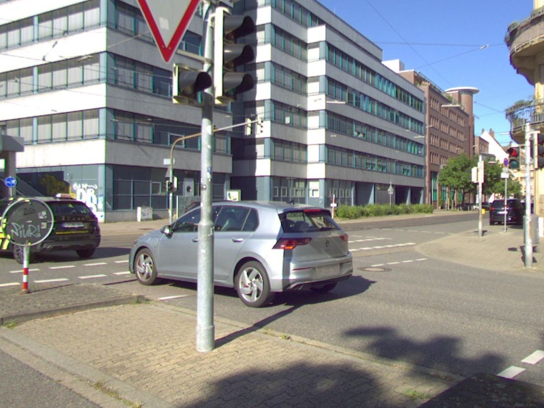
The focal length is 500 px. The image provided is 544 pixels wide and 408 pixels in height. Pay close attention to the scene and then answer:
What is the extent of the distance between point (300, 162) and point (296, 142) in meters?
2.27

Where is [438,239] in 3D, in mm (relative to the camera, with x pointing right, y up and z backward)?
(7096, -1458, -20646)

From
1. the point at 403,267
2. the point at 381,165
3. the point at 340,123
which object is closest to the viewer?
the point at 403,267

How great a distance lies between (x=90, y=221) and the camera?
12.3 meters

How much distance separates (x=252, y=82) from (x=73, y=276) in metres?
7.21

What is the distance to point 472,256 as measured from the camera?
14.0 meters

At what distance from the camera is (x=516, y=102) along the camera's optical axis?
18.8m

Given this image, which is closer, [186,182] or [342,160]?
[186,182]

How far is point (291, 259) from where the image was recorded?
6.71m

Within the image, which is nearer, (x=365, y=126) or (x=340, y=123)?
(x=340, y=123)

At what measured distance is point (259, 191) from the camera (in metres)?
50.6

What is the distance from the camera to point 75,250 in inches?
479

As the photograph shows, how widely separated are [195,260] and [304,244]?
198 cm

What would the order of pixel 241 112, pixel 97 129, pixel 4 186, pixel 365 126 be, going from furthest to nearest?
pixel 365 126 > pixel 241 112 > pixel 4 186 > pixel 97 129

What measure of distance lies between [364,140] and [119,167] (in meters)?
36.9

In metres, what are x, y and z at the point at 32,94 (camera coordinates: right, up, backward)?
(-18.04, 8.08, -39.48)

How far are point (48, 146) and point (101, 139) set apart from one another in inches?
227

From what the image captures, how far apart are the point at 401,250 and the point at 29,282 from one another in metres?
10.5

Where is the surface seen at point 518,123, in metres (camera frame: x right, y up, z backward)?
(10.08, 3.17, -19.39)

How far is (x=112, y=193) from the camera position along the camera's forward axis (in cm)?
3562

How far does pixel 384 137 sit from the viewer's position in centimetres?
7063

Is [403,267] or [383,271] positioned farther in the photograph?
[403,267]

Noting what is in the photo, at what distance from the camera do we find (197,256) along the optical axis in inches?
304
